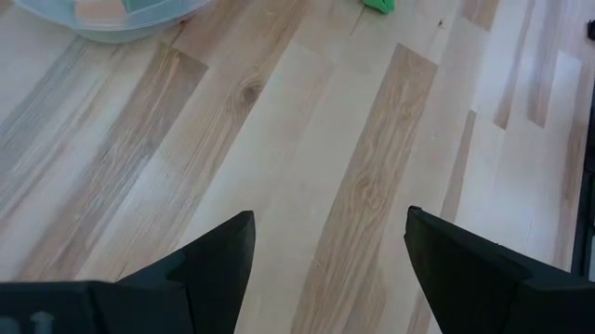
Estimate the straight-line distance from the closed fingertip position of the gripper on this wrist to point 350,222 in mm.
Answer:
128

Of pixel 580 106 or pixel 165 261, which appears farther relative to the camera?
pixel 580 106

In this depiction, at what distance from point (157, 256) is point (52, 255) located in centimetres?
5.9

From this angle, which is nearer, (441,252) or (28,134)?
(441,252)

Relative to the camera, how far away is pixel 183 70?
0.226 meters

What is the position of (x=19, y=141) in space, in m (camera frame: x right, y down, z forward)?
(-0.178, -0.018, 0.189)

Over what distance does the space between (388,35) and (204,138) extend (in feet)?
0.641

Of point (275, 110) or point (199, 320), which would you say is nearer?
point (199, 320)

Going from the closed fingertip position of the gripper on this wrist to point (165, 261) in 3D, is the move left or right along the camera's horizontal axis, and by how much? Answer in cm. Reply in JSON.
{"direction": "left", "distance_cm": 4.1}

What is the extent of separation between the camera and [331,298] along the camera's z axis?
0.708 feet

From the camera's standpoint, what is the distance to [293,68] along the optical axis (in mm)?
250

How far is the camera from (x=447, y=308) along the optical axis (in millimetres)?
80

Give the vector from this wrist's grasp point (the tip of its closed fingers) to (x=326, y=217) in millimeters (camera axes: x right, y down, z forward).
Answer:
(10, 17, 119)

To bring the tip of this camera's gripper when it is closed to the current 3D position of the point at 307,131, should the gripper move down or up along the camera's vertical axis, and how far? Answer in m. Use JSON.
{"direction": "up", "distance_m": 0.050}

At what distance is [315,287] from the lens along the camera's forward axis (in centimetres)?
21.5

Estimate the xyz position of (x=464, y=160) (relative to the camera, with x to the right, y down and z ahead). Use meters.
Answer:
(0.149, -0.009, 0.272)

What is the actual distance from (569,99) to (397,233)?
0.265 m

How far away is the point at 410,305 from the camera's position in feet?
0.752

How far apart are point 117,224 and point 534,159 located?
1.197 ft

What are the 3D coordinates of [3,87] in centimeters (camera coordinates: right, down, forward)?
(-19.3, -5.4, 19.4)

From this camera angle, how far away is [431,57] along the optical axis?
0.949 feet

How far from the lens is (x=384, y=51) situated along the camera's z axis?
277 mm

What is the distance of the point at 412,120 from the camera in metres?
0.267

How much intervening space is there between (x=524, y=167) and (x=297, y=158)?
0.739ft

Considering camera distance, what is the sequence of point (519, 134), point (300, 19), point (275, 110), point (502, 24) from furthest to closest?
point (502, 24) → point (519, 134) → point (300, 19) → point (275, 110)

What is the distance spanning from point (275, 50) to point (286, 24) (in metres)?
0.029

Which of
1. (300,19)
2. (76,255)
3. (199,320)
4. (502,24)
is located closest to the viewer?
(199,320)
